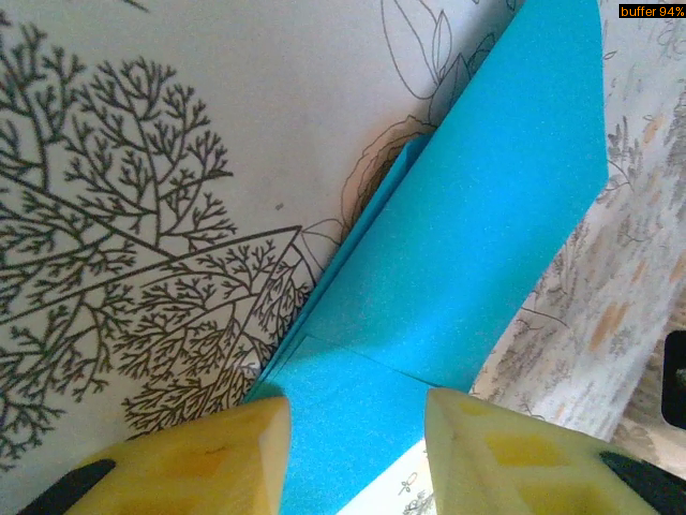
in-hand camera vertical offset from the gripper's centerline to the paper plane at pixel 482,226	Up 1.2 inches
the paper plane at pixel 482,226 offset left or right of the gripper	Right 1.3 inches
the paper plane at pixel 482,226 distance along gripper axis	1.3 inches
